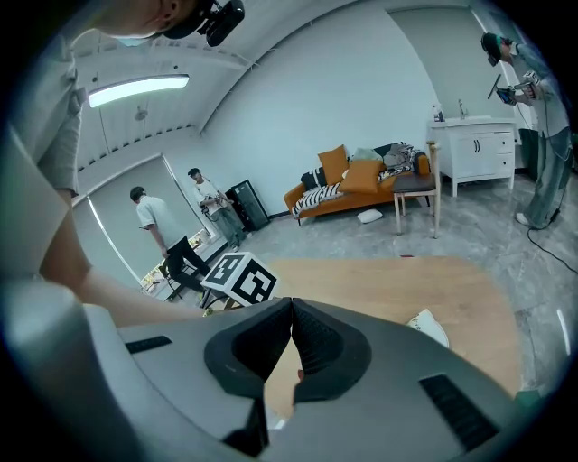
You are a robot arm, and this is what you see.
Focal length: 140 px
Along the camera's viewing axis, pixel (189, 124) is 6.9 feet out.
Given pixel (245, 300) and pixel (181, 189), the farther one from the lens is pixel (181, 189).
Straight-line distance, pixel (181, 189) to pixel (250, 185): 4.8 feet.
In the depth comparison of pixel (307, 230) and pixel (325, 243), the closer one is pixel (325, 243).
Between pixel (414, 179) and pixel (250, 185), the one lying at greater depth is pixel (250, 185).
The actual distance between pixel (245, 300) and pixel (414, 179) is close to 4.3 feet.
